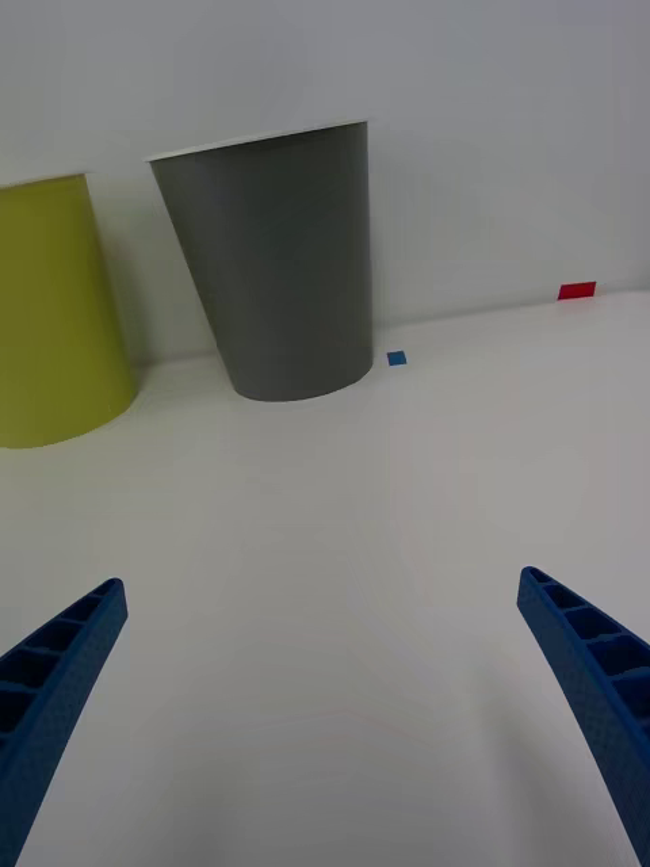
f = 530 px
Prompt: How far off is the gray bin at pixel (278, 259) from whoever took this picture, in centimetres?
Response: 45

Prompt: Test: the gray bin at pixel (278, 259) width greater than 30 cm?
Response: No.

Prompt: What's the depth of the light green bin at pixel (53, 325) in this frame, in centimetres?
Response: 48

